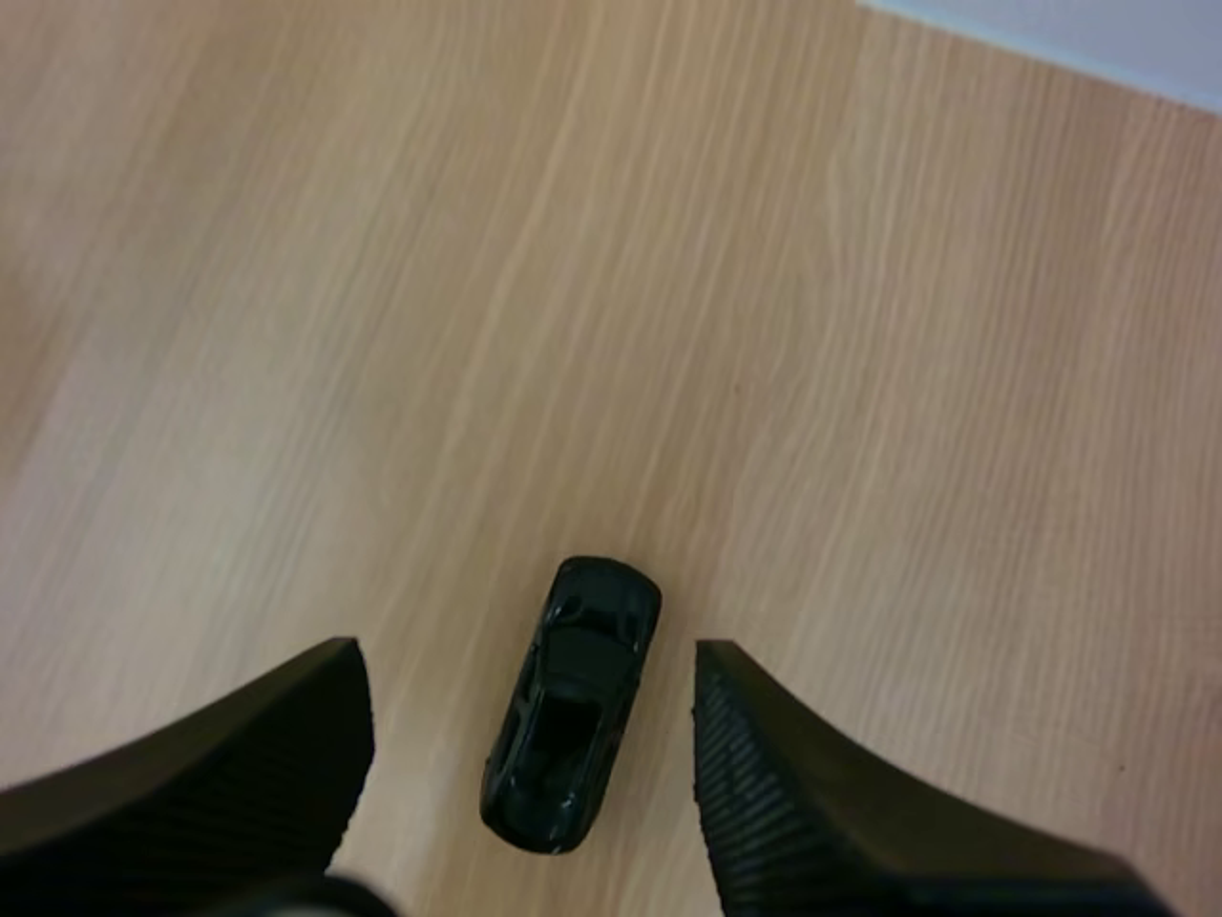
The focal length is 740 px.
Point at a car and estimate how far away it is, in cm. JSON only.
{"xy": [571, 705], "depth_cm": 16.6}
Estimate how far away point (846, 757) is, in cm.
8.3
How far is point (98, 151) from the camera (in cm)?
20.4
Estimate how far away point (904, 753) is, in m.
0.190
